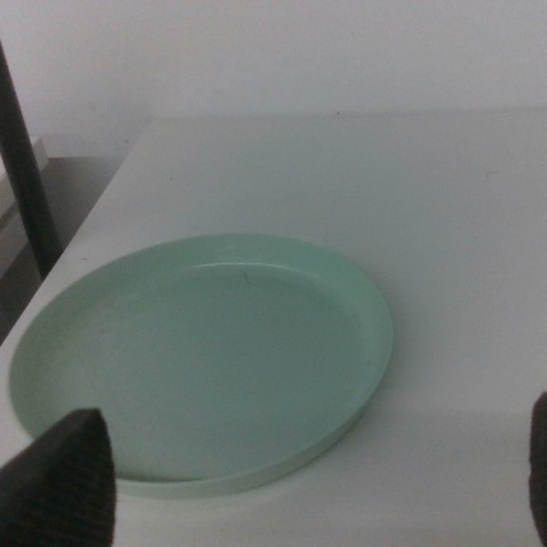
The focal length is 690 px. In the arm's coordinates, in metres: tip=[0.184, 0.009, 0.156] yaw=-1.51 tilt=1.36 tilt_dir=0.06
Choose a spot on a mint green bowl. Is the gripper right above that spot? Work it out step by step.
Mint green bowl: at (219, 339)
Where the gripper would land: below the picture
Error right in the picture ≈ -0.051 m
Error up in the picture ≈ 0.205 m
Picture right, in the arm's axes = (cos(yaw), sin(yaw)) = (cos(-1.51), sin(-1.51)) = (0.061, -0.998)
Picture up, in the arm's axes = (-sin(yaw), cos(yaw)) = (0.998, 0.061)
Move = error right · picture right + error up · picture up = -0.051 · (0.061, -0.998) + 0.205 · (0.998, 0.061) = (0.201, 0.063) m
Target = tip + move = (0.184, 0.009) + (0.201, 0.063) = (0.385, 0.072) m
Distance to move = √(0.201² + 0.063²) = 0.211 m
Lined up (within 0.02 m)? 0.211 ≥ 0.02, so no
